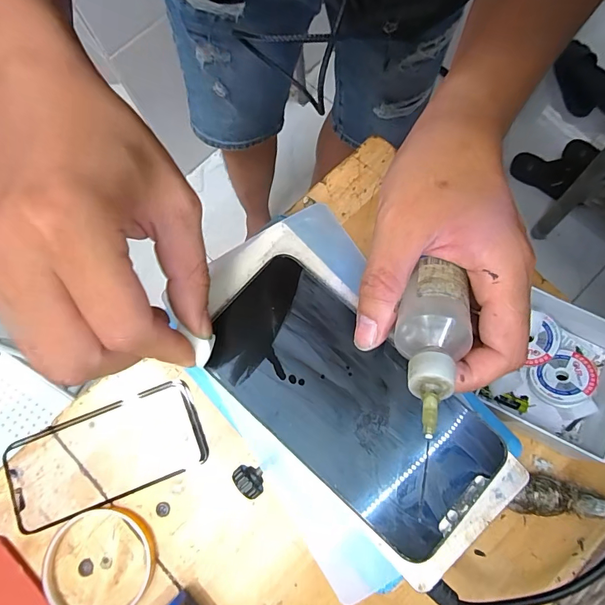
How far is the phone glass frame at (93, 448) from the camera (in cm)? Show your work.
Opposite edges: (9, 493), (198, 417)
Actual size ≈ 16.8 cm
Size in the image = √((198 - 9)² + (493 - 417)²) = 204 px
Focal length ≈ 400 px
Depth = focal length × actual size / size in the image = 400 × 16.8 / 204 = 32.9 cm
